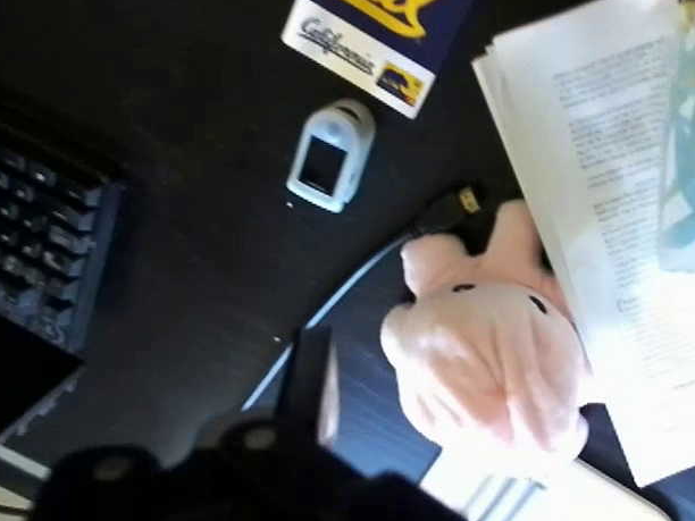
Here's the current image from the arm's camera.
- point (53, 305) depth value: 61.3 centimetres.
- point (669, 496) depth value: 55.0 centimetres.
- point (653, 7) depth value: 42.4 centimetres.
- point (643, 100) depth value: 44.2 centimetres.
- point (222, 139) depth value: 55.4 centimetres.
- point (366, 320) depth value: 57.3 centimetres.
